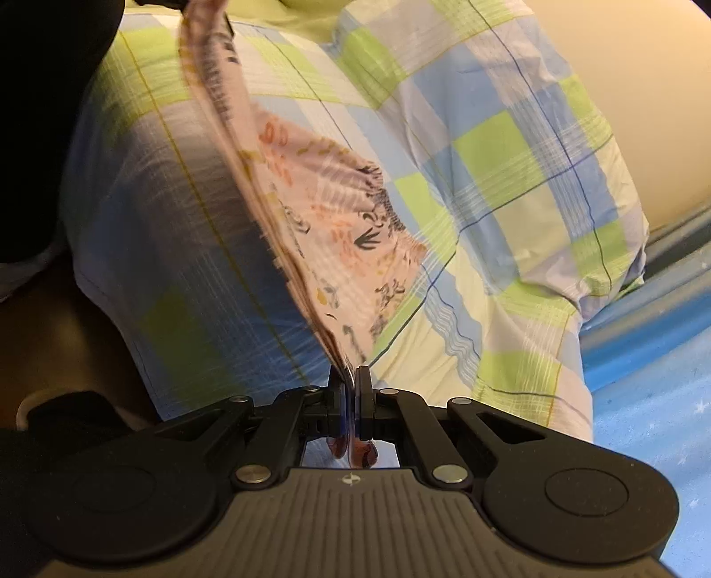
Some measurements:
1. What depth would a depth sensor at the camera report for the spot at 631,395 in cm?
The spot at 631,395 is at a depth of 44.5 centimeters.
2. How far is it from the checked quilt located at 511,156 over to the spot at 159,463 in cm?
A string stretched from the checked quilt located at 511,156 to the spot at 159,463 would measure 72.6 centimeters.
3. Which is more close to camera, the checked quilt located at 511,156 or the spot at 296,104?
Comparing the checked quilt located at 511,156 with the spot at 296,104, the nearer to the camera is the spot at 296,104.
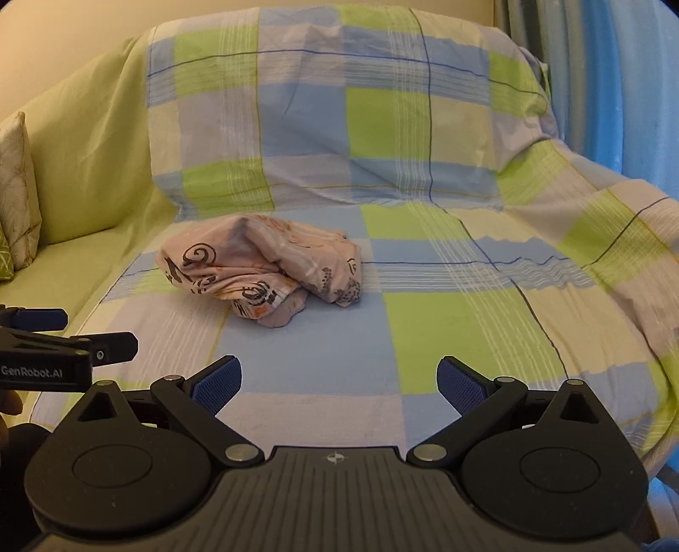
4. What depth would a depth sensor at the camera report for the spot at 72,370 in cm?
The spot at 72,370 is at a depth of 10.0 centimeters.
5. How far is it from the spot at 308,221 over to the spot at 96,357 in cm?
A string stretched from the spot at 308,221 to the spot at 96,357 would measure 44.5 centimeters.
6. Which is more close to camera, the spot at 264,369 or the spot at 96,357?
Comparing the spot at 264,369 with the spot at 96,357, the nearer to the camera is the spot at 96,357.
